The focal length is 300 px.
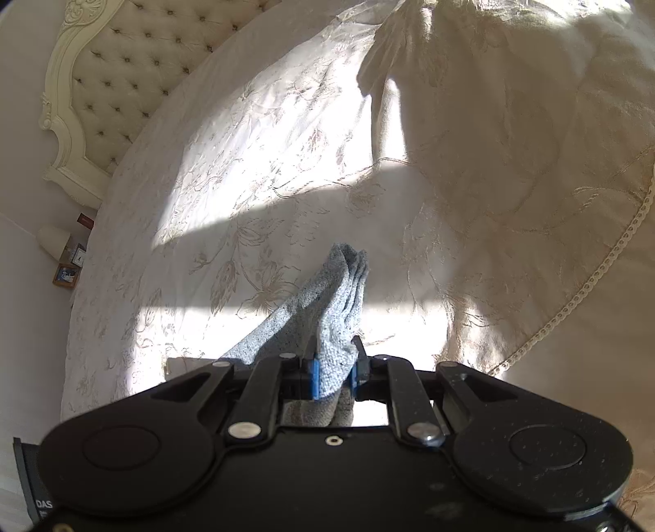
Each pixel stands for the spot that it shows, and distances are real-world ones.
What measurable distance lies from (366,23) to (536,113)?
45.0 cm

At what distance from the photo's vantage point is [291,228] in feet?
1.016

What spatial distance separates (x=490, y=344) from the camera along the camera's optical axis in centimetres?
16.4

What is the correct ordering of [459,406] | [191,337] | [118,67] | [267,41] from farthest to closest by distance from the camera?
[118,67], [267,41], [191,337], [459,406]

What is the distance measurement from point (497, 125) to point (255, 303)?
267mm

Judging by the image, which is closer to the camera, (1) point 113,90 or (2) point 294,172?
(2) point 294,172

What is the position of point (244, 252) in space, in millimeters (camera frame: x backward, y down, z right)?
(-338, -18, -105)

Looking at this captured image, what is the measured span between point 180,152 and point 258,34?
1.831 ft

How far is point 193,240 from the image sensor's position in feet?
1.408

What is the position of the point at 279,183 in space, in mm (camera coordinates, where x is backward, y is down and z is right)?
(-357, -103, -69)

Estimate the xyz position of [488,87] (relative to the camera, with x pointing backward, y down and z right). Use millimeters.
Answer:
(-177, -134, 114)

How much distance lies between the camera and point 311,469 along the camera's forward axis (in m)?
0.047

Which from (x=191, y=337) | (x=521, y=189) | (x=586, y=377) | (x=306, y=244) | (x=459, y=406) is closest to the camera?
(x=459, y=406)

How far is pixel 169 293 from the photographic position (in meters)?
0.406

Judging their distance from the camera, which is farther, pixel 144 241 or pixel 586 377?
pixel 144 241

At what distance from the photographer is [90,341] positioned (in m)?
0.600

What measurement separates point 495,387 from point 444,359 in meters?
0.114

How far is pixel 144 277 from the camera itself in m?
0.497

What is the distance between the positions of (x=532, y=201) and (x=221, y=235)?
0.355 metres

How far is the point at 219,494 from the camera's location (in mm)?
38

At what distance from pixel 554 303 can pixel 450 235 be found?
9.2 cm

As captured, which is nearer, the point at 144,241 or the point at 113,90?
the point at 144,241

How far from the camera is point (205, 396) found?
6.6 centimetres
